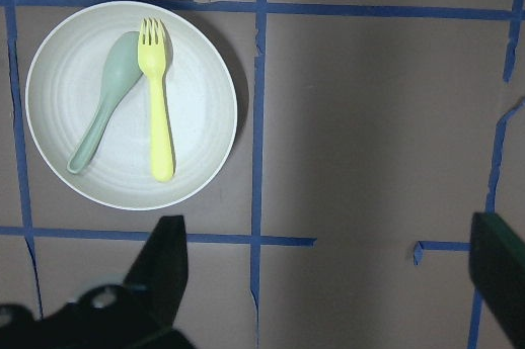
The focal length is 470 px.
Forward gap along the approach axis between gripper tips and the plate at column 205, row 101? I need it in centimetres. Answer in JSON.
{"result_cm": 30.6}
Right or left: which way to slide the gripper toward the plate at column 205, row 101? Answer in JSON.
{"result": "left"}
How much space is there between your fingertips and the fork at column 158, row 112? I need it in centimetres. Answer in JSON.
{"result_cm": 33.1}
